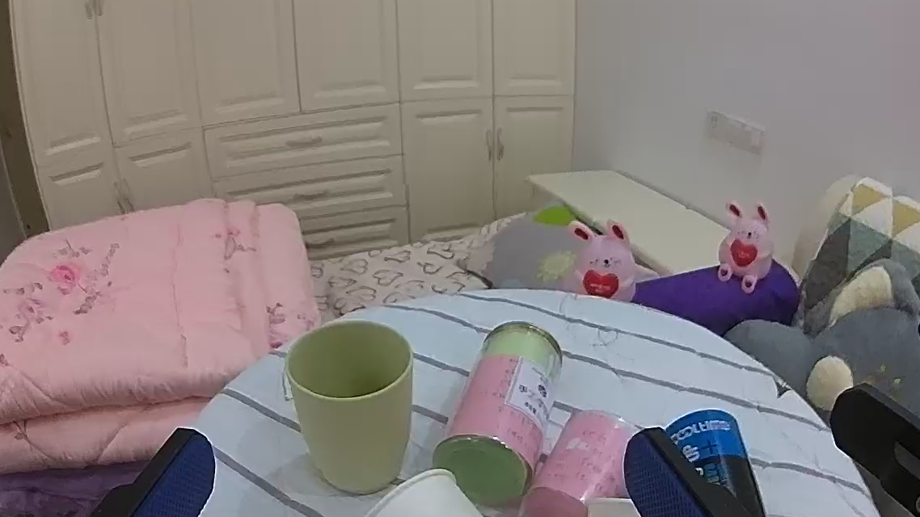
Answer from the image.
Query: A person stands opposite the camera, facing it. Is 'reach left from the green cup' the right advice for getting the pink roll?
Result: yes
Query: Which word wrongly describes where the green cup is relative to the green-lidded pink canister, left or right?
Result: right
